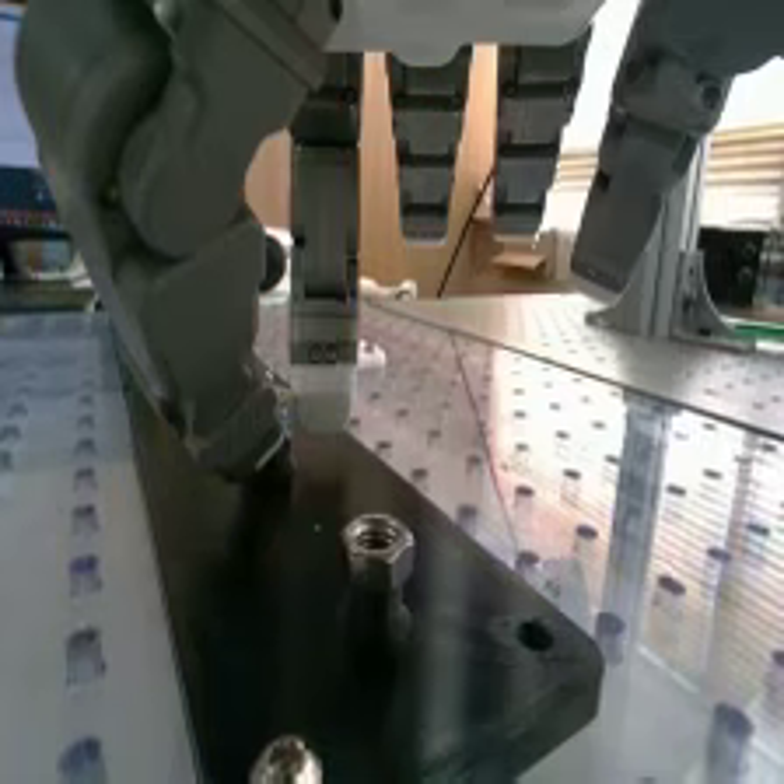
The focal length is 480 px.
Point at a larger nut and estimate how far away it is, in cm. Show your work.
Position in the image: (390, 558)
Opposite edges: (348, 553), (411, 553)
Span in pixels = 411 − 348 = 63 px
Actual span ≈ 1.1 cm
Depth = focal length × actual span / span in pixels = 480 × 1.1 / 63 = 8.4 cm
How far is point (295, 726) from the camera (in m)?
0.07
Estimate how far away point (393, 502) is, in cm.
13.4
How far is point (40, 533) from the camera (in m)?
0.13
